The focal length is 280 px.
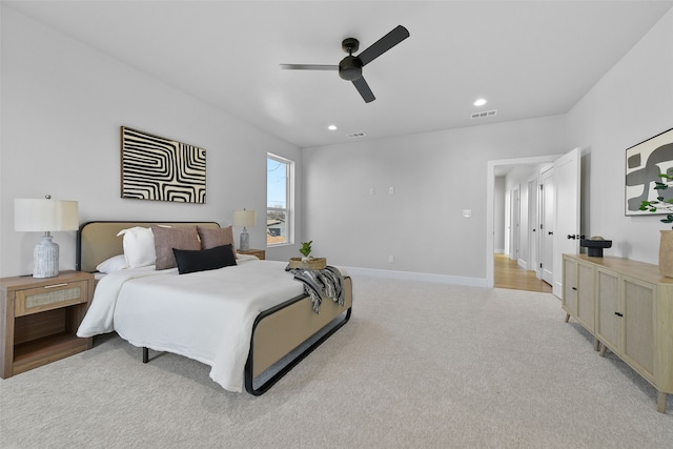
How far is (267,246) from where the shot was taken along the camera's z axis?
523 cm

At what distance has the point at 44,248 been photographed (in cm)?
214

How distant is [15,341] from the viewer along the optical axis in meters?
2.22

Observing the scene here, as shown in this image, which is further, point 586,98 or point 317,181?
point 317,181

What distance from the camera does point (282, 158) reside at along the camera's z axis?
563 centimetres

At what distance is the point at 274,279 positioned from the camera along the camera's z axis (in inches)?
90.3

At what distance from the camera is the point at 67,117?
253 cm

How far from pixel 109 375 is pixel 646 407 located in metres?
3.35

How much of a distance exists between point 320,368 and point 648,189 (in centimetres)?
303

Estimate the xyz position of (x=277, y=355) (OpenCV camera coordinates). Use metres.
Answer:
(-0.39, 0.86, 1.84)

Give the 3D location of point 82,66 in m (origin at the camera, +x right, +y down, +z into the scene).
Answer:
(-2.37, -1.47, 2.61)

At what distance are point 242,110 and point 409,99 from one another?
7.87 feet

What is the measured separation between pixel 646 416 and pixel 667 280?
768mm

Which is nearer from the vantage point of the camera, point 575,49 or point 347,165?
point 575,49

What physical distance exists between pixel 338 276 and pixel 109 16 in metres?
2.89

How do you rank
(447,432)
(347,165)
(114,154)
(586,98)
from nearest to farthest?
(447,432)
(114,154)
(586,98)
(347,165)

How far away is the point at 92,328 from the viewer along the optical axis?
215 centimetres

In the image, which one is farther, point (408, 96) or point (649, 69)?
point (408, 96)

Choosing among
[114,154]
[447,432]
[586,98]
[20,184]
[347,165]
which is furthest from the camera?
[347,165]

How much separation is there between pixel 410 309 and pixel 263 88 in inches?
128

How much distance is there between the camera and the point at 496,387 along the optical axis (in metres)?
1.81

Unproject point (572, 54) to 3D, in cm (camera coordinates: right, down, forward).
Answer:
(226, -163, 268)

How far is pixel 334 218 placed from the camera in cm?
590
